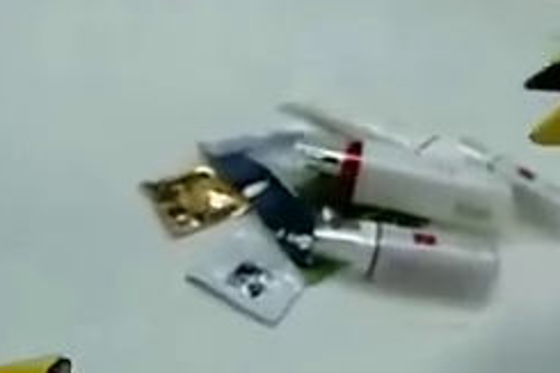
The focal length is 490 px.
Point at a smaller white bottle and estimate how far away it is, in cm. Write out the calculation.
Pixel: (380, 175)
Opposite edges: (299, 158), (514, 205)
Size in the image = sqrt((514 - 299)**2 + (205 - 158)**2) = 220 px
Actual size ~ 16.3 cm
Depth = focal length * actual size / size in the image = 490 * 16.3 / 220 = 36.3 cm
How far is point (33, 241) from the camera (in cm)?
27.0
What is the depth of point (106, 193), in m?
0.323
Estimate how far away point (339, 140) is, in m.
0.431
